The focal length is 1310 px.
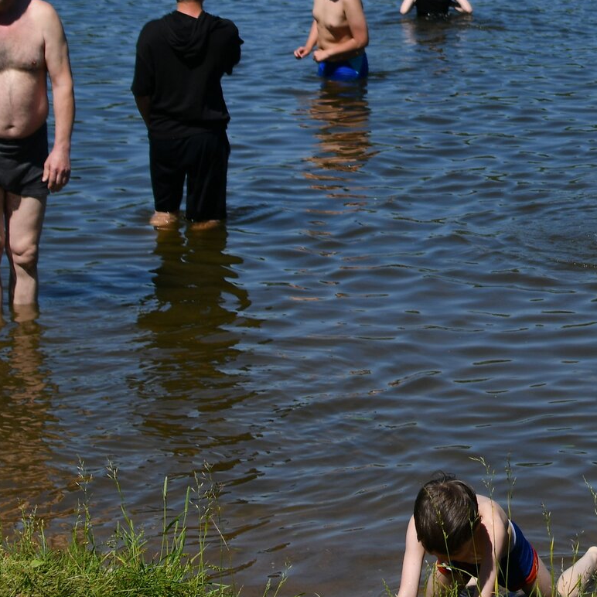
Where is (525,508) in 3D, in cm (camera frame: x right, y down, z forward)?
(107, 99, 614)

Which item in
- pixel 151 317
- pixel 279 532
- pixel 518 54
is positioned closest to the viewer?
pixel 279 532

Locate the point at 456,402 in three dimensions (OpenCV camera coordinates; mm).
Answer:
(881, 580, 7262)

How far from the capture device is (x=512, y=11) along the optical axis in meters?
20.4

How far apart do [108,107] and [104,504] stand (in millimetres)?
9049

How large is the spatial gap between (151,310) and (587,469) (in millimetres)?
3459

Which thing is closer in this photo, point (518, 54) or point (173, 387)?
point (173, 387)

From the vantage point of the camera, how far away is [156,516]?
20.0 ft

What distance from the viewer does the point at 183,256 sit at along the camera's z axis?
9.86 m

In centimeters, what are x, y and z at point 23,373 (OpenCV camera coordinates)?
(-160, 44, 767)

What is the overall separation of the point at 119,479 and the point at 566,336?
10.4 ft

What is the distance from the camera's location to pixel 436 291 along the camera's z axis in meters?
9.05

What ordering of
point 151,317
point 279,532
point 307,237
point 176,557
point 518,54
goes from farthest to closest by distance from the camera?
point 518,54 > point 307,237 > point 151,317 > point 279,532 > point 176,557

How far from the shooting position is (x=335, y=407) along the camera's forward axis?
7.27 metres

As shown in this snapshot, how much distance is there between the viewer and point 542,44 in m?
17.9

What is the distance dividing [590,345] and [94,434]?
10.2 ft

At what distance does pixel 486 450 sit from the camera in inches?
263

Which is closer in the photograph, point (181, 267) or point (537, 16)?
point (181, 267)

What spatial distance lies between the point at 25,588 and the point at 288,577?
1457mm

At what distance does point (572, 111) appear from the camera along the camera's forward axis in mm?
14173

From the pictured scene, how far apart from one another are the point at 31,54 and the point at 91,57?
980 cm

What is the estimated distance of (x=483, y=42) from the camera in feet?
60.0
